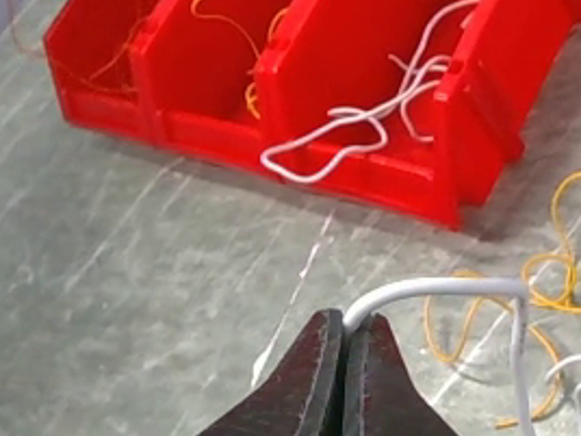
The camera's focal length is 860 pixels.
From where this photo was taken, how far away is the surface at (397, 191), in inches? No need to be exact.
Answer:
16 inches.
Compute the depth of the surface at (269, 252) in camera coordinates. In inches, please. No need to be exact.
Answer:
20 inches.
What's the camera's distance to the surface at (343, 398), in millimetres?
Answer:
107 millimetres.
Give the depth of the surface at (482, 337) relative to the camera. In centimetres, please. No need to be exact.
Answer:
39 centimetres.
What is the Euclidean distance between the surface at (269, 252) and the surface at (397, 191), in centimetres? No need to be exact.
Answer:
11 centimetres.
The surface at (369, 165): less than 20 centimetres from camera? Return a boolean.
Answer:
False
